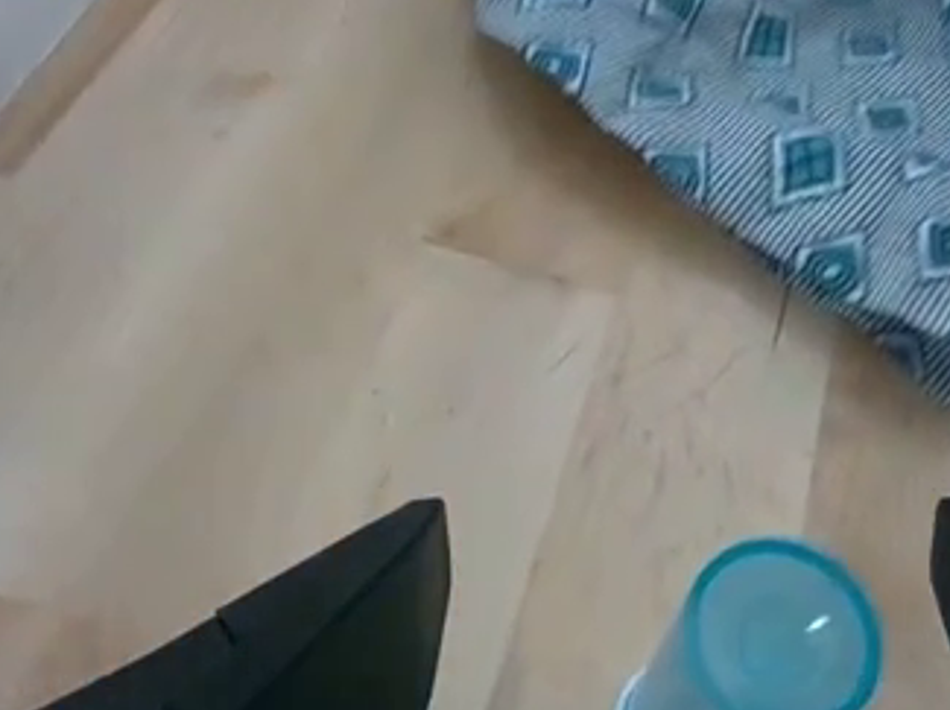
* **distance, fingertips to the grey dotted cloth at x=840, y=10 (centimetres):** 19
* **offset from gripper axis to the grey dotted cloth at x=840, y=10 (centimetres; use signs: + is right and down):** (5, -6)
